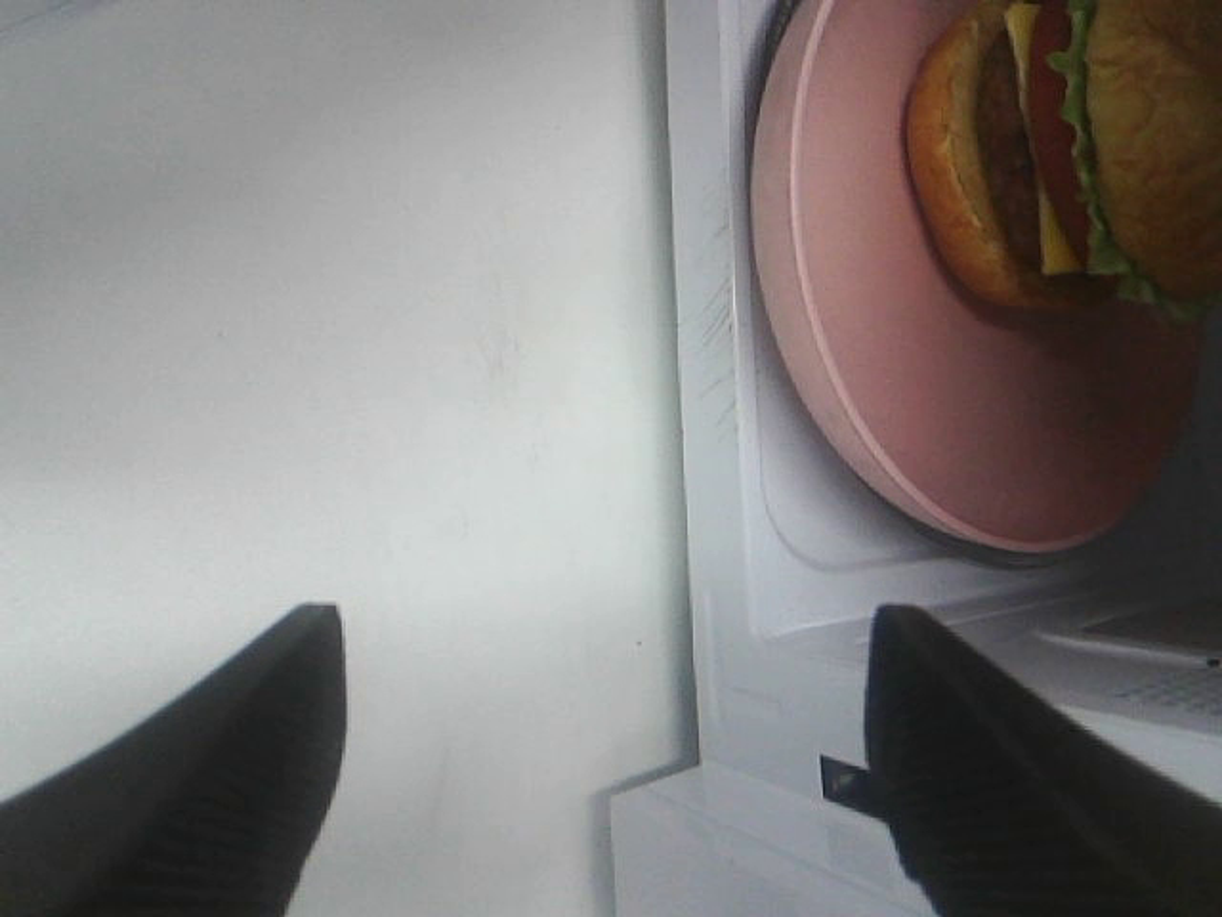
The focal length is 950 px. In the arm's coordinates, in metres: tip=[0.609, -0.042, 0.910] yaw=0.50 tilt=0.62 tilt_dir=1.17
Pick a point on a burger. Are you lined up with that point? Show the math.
Burger: at (1117, 153)
Where the gripper would land if it went straight down: (308, 539)
Error right in the picture ≈ 0.184 m
Error up in the picture ≈ 0.103 m
Picture right, in the arm's axes = (cos(yaw), sin(yaw)) = (cos(0.50), sin(0.50)) = (0.878, 0.479)
Picture up, in the arm's axes = (-sin(yaw), cos(yaw)) = (-0.479, 0.878)
Move = error right × picture right + error up × picture up = 0.184 × (0.878, 0.479) + 0.103 × (-0.479, 0.878) = (0.112, 0.179) m
Goal = tip + move = (0.609, -0.042) + (0.112, 0.179) = (0.721, 0.137) m
Length of the move = √(0.112² + 0.179²) = 0.211 m
Lined up (within 0.02 m)? 0.211 ≥ 0.02, so no
